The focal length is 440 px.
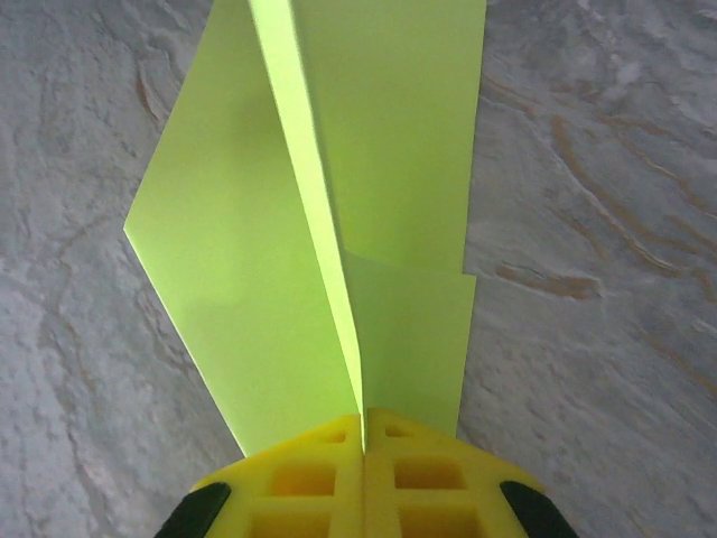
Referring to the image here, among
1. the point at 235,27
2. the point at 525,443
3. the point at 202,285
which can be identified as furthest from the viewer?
the point at 235,27

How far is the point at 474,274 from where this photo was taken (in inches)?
4.31

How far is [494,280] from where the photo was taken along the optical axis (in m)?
0.108

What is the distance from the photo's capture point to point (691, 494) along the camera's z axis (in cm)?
8.8

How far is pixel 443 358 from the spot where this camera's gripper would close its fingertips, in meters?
0.025

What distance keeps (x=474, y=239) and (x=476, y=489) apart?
6.6 cm

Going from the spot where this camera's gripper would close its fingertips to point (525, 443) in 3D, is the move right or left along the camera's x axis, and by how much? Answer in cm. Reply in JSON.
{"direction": "right", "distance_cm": 3.5}

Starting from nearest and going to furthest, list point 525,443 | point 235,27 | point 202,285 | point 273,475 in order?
point 273,475, point 525,443, point 202,285, point 235,27

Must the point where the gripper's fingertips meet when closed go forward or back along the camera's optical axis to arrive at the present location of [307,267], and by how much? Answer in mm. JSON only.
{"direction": "forward", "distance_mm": 22}

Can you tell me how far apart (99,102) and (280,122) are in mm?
65

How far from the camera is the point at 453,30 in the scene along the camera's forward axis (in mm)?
137

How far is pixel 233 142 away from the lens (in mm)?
131

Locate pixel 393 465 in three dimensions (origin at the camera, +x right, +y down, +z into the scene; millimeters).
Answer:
(5, 32, 70)

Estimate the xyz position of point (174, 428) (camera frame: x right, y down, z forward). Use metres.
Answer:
(-0.044, 0.038, 0.103)

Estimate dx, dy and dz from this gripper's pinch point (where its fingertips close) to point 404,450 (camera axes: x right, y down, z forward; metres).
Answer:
(0.007, -0.005, -0.020)

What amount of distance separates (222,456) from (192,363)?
2.4 cm

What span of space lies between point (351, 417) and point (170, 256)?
68 mm

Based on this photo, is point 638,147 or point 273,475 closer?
point 273,475

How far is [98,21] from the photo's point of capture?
15.9cm

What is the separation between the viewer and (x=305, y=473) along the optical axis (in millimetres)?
72

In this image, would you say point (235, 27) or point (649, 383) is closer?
point (649, 383)

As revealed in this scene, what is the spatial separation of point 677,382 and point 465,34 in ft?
0.372

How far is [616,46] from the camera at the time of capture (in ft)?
0.429

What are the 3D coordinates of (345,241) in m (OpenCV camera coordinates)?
(-0.004, -0.007, 0.115)

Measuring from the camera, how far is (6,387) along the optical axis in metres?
0.111

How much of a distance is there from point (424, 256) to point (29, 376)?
0.106 m

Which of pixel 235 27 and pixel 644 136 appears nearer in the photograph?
pixel 644 136
